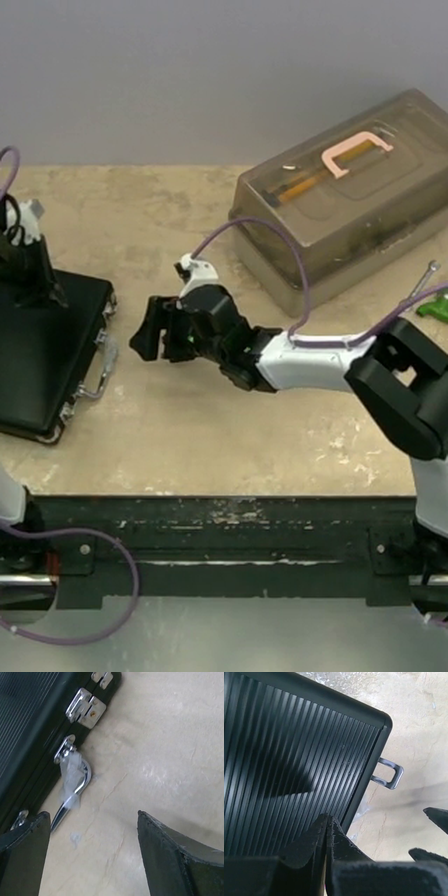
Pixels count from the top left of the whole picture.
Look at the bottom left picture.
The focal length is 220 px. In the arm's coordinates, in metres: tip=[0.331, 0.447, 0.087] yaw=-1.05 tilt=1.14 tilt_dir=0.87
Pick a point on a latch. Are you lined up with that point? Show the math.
Latch: at (85, 706)
Where the gripper would land if lowered straight down: (135, 820)
Gap right in the picture ~ -0.024 m
Gap up in the picture ~ 0.103 m
Picture right, in the arm's axes = (cos(yaw), sin(yaw)) = (cos(-1.05), sin(-1.05)) = (0.498, -0.867)
Picture up, in the arm's axes = (-sin(yaw), cos(yaw)) = (0.867, 0.498)
Move = gap right * picture right + gap up * picture up = -0.024 * (0.498, -0.867) + 0.103 * (0.867, 0.498) = (0.077, 0.072) m
Target = tip + move = (0.331, 0.447) + (0.077, 0.072) = (0.408, 0.519) m
Length of the move = sqrt(0.077**2 + 0.072**2) = 0.105 m
Lined up (within 0.02 m)? 0.105 >= 0.02, so no
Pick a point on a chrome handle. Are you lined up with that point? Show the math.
Chrome handle: at (74, 788)
Where the gripper would land if lowered straight down: (135, 820)
Gap right in the picture ~ -0.061 m
Gap up in the picture ~ 0.034 m
Picture right, in the arm's axes = (cos(yaw), sin(yaw)) = (cos(-1.05), sin(-1.05)) = (0.498, -0.867)
Picture up, in the arm's axes = (-sin(yaw), cos(yaw)) = (0.867, 0.498)
Move = gap right * picture right + gap up * picture up = -0.061 * (0.498, -0.867) + 0.034 * (0.867, 0.498) = (-0.001, 0.070) m
Target = tip + move = (0.331, 0.447) + (-0.001, 0.070) = (0.330, 0.517) m
Length of the move = sqrt((-0.001)**2 + 0.070**2) = 0.070 m
Lined up (within 0.02 m)? 0.070 >= 0.02, so no
